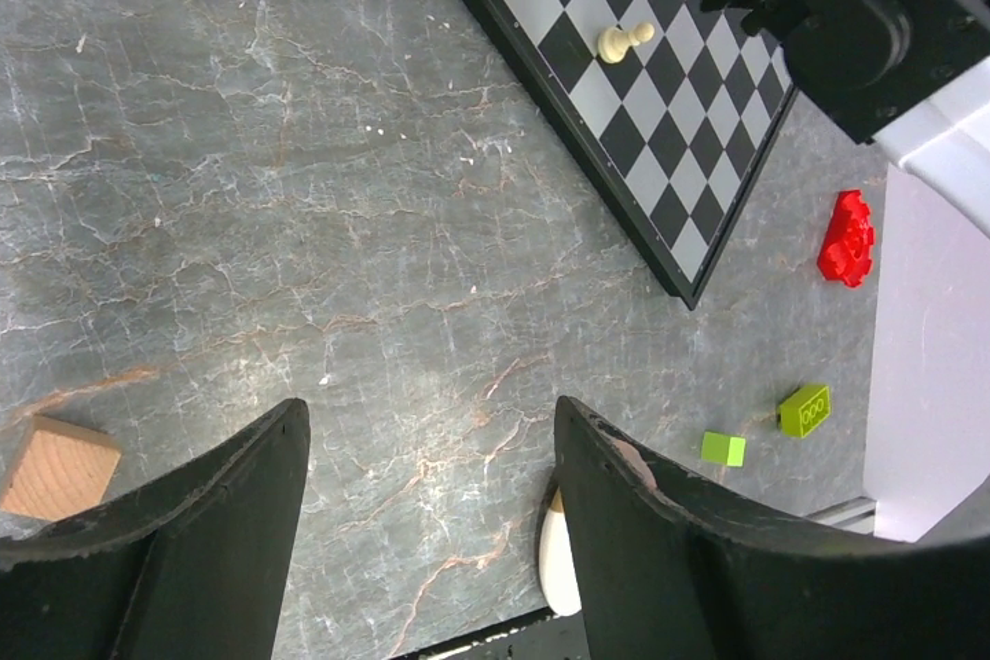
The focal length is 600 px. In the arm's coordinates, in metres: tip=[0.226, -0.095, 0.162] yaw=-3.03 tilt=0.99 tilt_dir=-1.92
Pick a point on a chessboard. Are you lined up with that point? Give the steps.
Chessboard: pixel (664, 117)
Where the gripper would land if lowered straight down: (243, 362)
Gap right in the picture ≈ 0.287 m
Gap up in the picture ≈ 0.158 m
Picture right, in the arm's axes = (cos(yaw), sin(yaw)) = (cos(-3.03), sin(-3.03)) = (-0.994, -0.111)
Picture up, in the arm's axes = (-sin(yaw), cos(yaw)) = (0.111, -0.994)
Move = gap right × picture right + gap up × picture up = 0.287 × (-0.994, -0.111) + 0.158 × (0.111, -0.994) = (-0.268, -0.189) m
New position = tip + move = (0.226, -0.095) + (-0.268, -0.189) = (-0.042, -0.284) m
Length of the move = √((-0.268)² + (-0.189)²) = 0.328 m
Lined up (within 0.02 m)? 0.328 ≥ 0.02, so no
